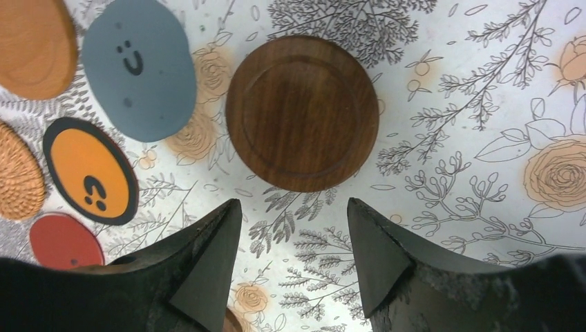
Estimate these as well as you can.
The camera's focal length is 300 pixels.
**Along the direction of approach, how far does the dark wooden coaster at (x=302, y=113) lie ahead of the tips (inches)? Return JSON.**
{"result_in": 2.0}

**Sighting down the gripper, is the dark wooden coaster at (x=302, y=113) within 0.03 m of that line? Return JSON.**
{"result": true}

